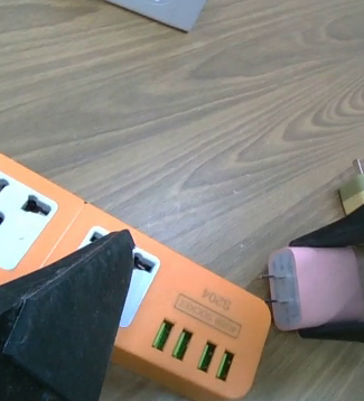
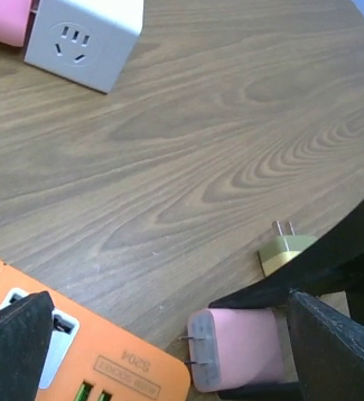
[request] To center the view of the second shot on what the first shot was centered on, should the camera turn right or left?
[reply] Left
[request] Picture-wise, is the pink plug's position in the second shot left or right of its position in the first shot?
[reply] Left
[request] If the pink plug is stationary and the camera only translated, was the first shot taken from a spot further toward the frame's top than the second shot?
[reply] No
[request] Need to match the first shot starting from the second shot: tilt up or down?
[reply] Down
